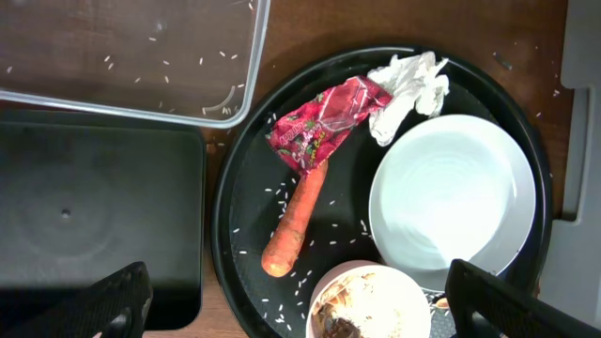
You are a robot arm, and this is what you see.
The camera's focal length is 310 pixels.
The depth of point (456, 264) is 9 cm.
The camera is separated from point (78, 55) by 28 cm.
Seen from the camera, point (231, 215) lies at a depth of 31 cm.
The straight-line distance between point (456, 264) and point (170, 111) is 28 cm.
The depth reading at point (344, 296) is 31 cm.
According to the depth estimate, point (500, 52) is 34 cm from the camera.
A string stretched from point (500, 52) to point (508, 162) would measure 12 cm.
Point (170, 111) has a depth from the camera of 30 cm.
